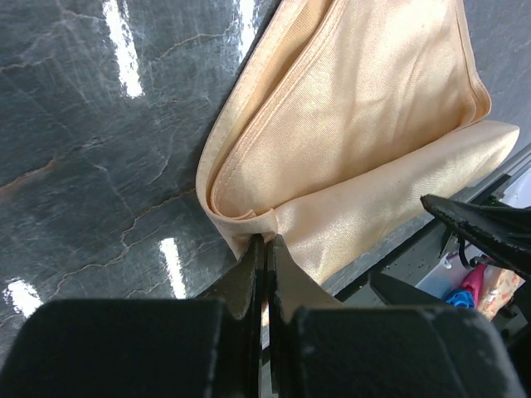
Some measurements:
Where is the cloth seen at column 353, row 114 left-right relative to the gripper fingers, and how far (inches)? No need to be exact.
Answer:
right by 2
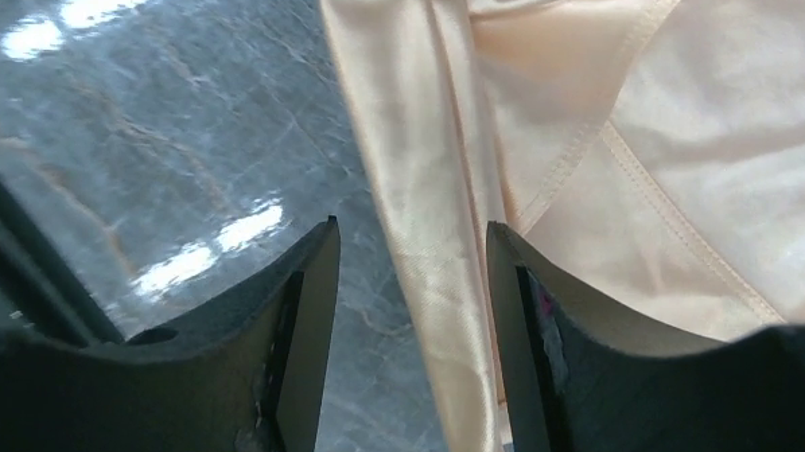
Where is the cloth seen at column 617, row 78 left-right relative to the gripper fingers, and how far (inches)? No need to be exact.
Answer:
right by 3
